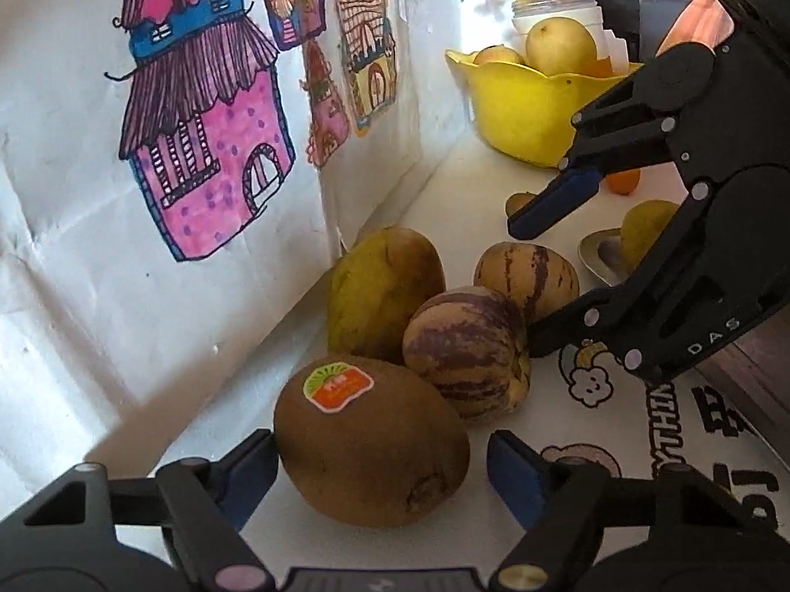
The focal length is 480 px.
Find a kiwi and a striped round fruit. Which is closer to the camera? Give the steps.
Kiwi: pixel (371, 447), depth ≈ 12.2 cm
Striped round fruit: pixel (466, 338), depth ≈ 15.7 cm
Compare the depths: 12.2 < 15.7
Closer: kiwi
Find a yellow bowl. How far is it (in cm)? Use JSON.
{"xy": [523, 107], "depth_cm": 35.5}
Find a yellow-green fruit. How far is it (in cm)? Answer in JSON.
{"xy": [645, 222], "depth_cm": 21.9}
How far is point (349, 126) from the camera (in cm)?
22.8
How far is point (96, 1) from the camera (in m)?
0.087
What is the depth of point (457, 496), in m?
0.157
